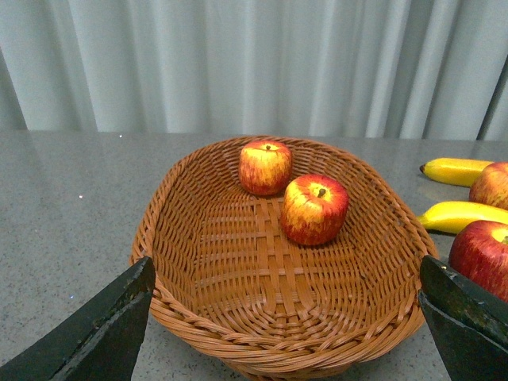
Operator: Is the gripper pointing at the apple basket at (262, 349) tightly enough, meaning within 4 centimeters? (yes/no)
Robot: no
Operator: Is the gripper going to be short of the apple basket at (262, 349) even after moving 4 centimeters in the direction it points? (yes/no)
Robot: no
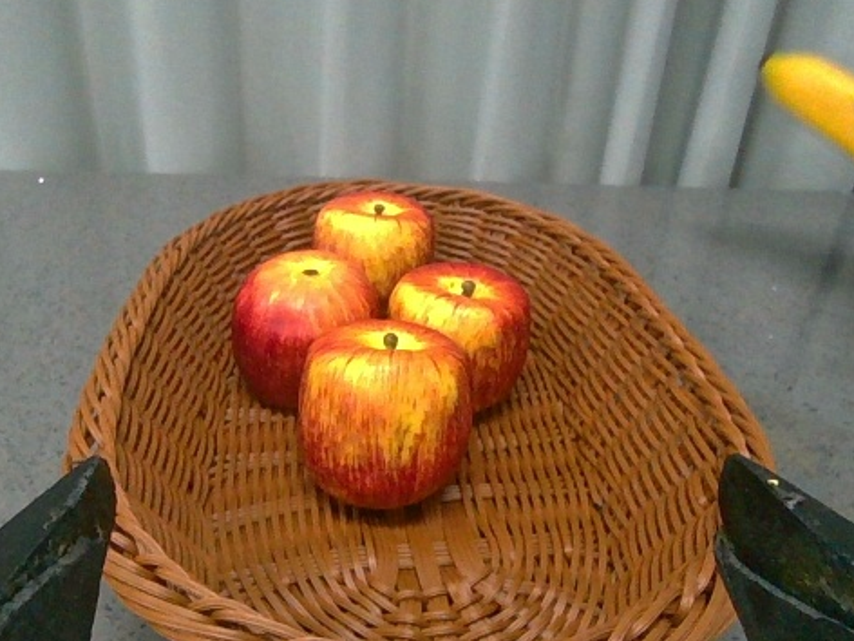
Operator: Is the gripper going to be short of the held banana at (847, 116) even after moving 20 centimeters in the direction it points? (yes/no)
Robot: yes
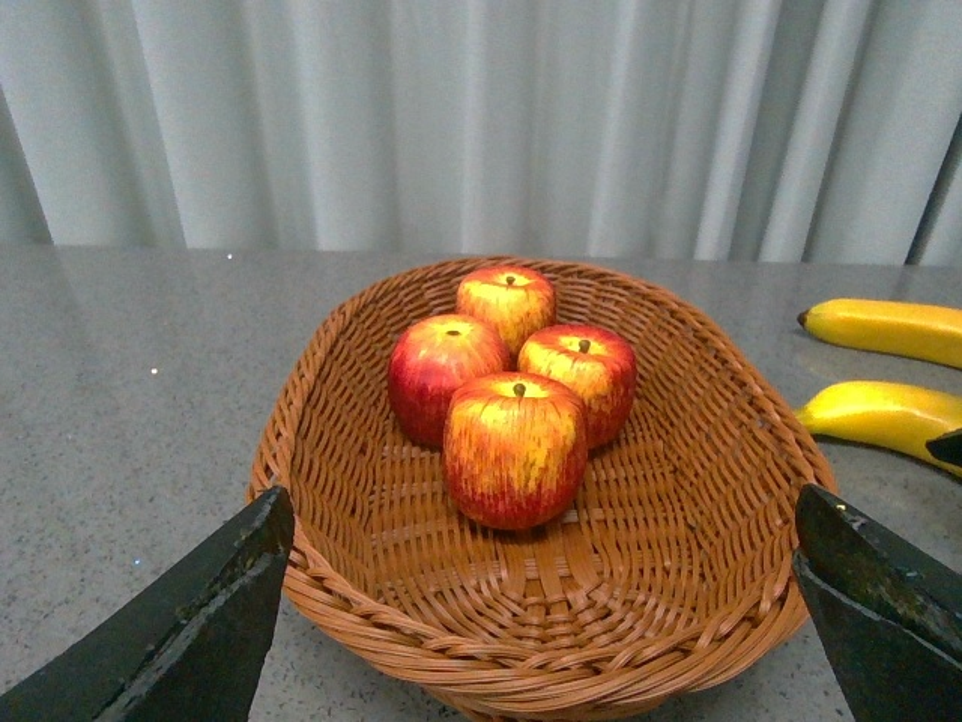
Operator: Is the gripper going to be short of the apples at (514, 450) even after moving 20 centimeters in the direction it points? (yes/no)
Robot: no
